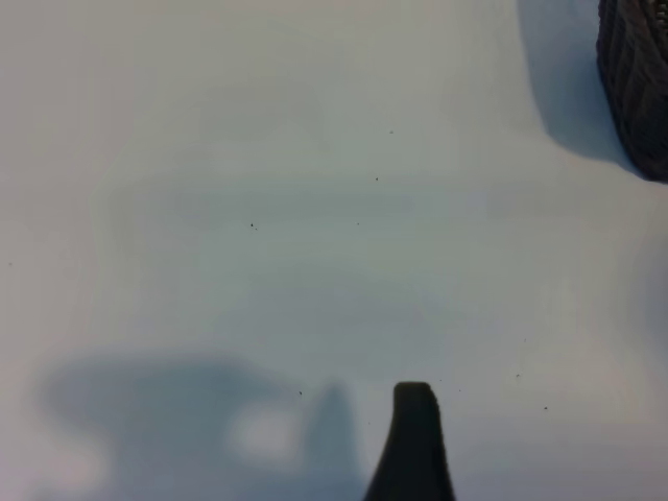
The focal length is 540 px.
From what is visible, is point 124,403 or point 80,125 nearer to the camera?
point 124,403

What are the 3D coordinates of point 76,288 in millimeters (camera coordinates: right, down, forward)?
(-122, 24, 251)

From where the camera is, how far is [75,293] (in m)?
0.25

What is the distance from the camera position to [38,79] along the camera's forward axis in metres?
0.31

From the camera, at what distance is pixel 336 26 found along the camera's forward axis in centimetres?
34.5

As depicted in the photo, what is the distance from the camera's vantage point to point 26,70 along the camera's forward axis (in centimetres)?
31.3

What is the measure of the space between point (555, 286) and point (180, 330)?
17.8 centimetres

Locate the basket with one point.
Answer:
(639, 82)

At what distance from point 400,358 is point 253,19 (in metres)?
0.23

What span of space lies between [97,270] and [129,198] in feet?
0.14

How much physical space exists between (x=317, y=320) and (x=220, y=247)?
0.199 ft

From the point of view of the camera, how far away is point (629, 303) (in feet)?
0.85

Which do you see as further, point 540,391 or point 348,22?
point 348,22

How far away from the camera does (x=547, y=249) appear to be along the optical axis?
10.72 inches

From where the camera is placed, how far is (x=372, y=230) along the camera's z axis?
10.75 inches

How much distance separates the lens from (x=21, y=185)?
276 millimetres

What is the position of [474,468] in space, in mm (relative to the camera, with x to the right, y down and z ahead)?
(54, 94, 221)
